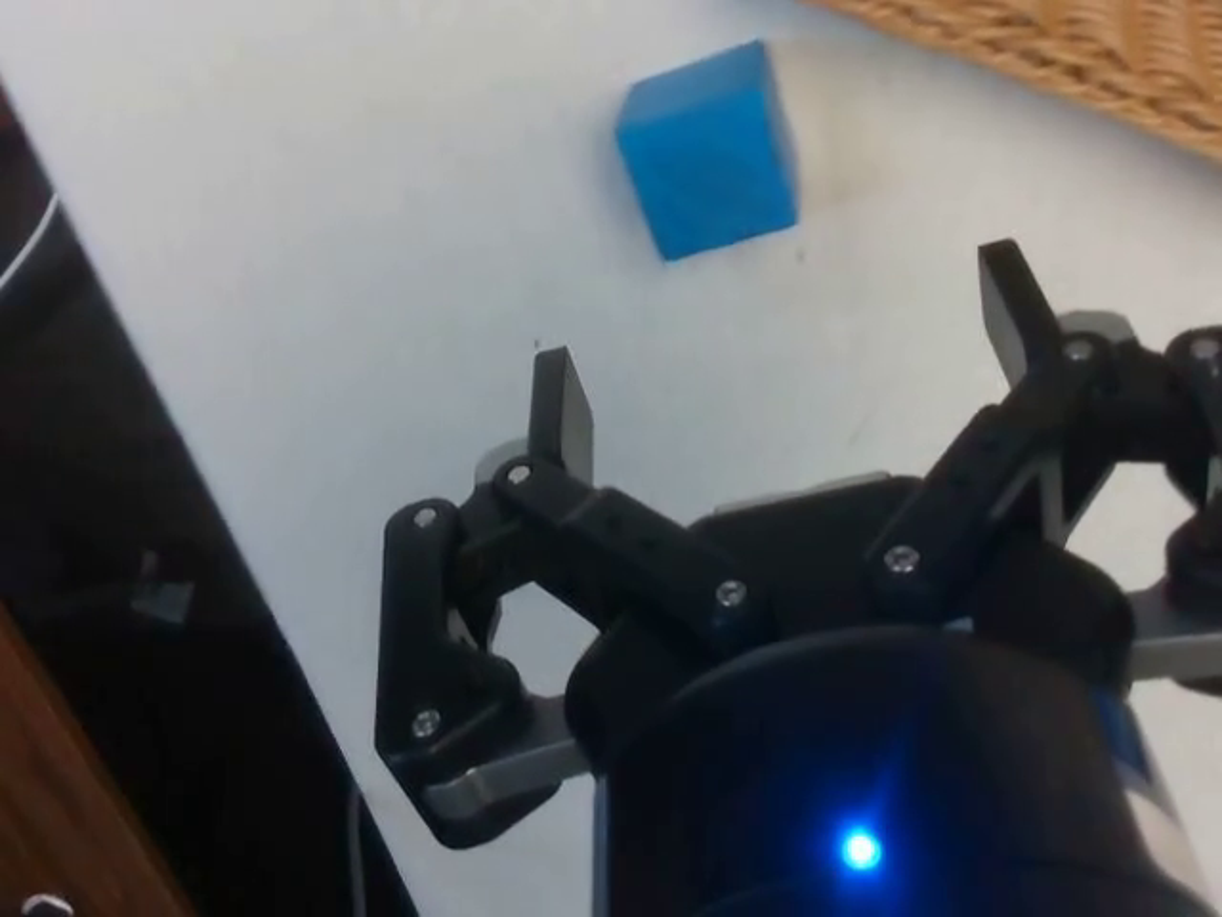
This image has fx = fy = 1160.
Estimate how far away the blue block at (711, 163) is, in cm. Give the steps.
True span ~ 6.3 cm
Opposite edges: (682, 67), (735, 240)
Span in the image = sqrt((735 - 682)**2 + (240 - 67)**2) = 181 px
Depth = focal length * true span / span in the image = 1160 * 6.3 / 181 = 40.4 cm
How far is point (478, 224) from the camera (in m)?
0.450
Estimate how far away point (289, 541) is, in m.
0.559
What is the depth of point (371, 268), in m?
0.468
